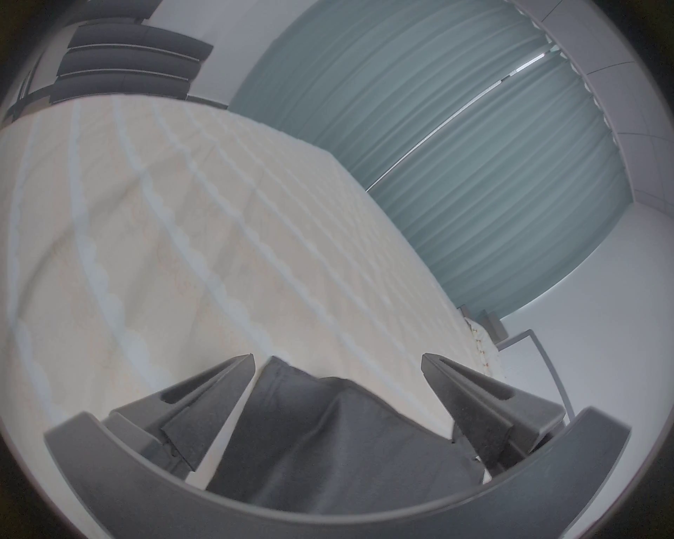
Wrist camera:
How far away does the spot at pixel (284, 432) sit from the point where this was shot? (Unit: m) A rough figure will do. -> From the lens, the spot at pixel (284, 432) is about 0.10 m away.
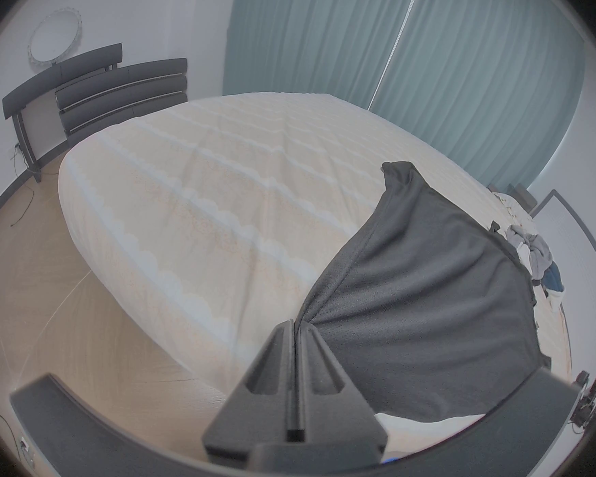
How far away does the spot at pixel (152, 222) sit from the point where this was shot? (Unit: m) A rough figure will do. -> From the lens, the spot at pixel (152, 222) is about 0.13 m away.
